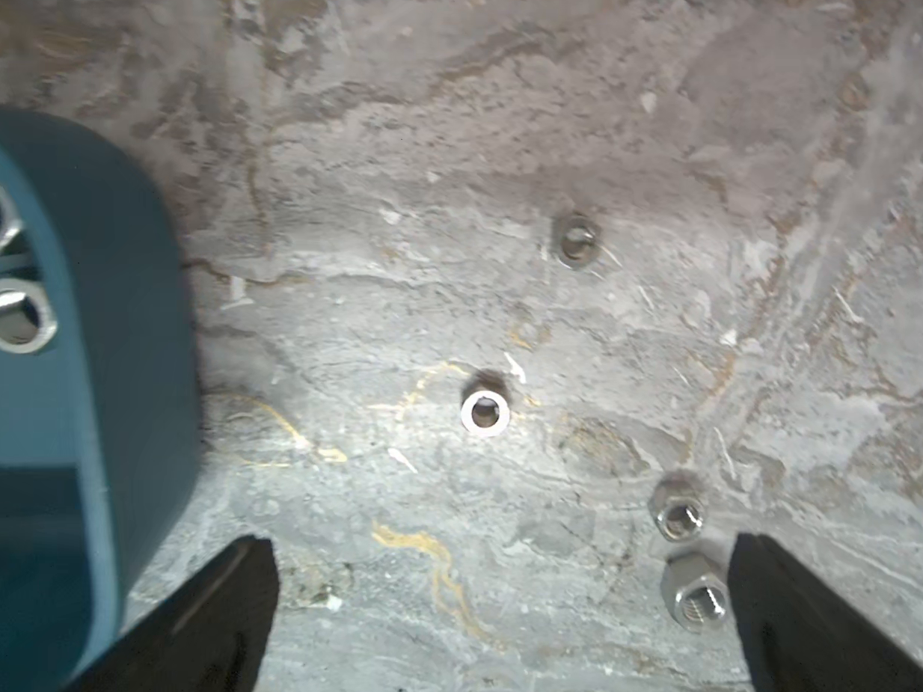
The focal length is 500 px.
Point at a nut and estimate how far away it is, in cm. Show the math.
Location: (692, 583)
Edges: (684, 554), (705, 628)
Size in the image = sqrt((705 - 684)^2 + (628 - 554)^2) = 77 px
Physical size ≈ 2.9 cm
Depth = focal length * physical size / size in the image = 500 * 2.9 / 77 = 18.8 cm
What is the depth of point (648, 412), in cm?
19.0
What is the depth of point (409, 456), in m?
0.19
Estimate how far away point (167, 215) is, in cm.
16.6
